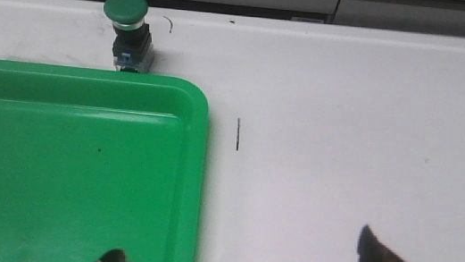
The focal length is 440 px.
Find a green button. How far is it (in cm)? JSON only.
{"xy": [125, 7], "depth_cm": 38.4}
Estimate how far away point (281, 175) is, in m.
0.396
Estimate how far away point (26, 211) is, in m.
0.353
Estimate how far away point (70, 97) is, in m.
0.407
